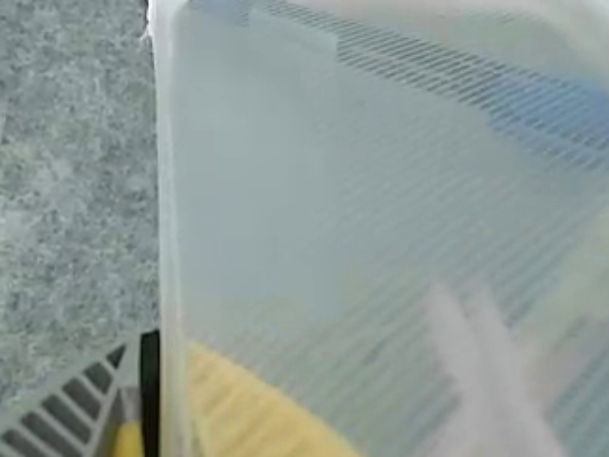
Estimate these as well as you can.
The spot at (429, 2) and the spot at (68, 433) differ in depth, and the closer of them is the spot at (68, 433).
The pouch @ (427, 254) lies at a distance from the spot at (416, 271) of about 0.5 cm.
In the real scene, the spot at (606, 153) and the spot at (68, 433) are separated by 14.3 cm, point to point.
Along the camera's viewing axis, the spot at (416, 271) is 17.4 cm out.
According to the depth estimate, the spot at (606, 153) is 19.4 cm from the camera.
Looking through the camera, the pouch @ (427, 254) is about 17.6 cm away.
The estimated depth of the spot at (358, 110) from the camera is 18.4 cm.
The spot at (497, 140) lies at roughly 19.1 cm from the camera.
